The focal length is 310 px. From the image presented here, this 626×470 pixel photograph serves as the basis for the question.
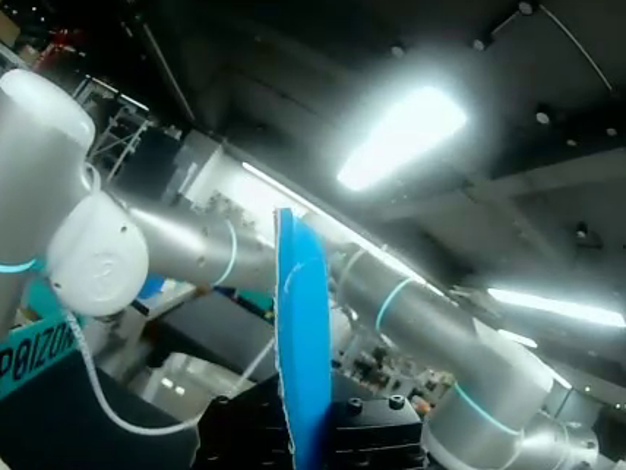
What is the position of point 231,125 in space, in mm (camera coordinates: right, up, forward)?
(-1597, 2204, 5753)

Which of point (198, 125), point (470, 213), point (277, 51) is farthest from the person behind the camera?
point (198, 125)

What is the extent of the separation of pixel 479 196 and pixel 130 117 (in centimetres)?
448.5

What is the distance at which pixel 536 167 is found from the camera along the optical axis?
206.3cm

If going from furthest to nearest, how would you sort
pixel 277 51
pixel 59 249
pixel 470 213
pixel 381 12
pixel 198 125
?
pixel 198 125, pixel 470 213, pixel 277 51, pixel 381 12, pixel 59 249

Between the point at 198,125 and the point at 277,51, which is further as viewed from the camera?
the point at 198,125

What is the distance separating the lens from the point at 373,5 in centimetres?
188.5

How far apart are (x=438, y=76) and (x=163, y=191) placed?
2.26 metres

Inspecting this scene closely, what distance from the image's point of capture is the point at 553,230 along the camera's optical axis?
9.046ft

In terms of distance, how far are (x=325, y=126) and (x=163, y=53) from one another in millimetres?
2525

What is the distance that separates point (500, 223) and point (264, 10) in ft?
11.76

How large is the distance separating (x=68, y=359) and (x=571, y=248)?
14.026 feet

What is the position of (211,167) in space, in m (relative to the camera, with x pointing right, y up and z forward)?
(-2.099, 1.423, 6.102)

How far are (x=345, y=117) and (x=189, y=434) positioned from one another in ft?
12.13

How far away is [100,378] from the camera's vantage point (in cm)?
56.3

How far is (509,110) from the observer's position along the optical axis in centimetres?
201.0

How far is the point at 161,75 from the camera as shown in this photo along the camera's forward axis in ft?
13.14

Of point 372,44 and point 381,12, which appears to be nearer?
point 381,12

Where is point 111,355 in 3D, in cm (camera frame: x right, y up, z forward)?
(-90.1, -51.7, 109.1)

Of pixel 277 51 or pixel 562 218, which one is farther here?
pixel 277 51

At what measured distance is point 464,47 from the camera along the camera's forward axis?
178.6cm

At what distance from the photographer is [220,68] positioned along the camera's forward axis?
13.442 feet

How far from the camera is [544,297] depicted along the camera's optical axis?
2.95 meters
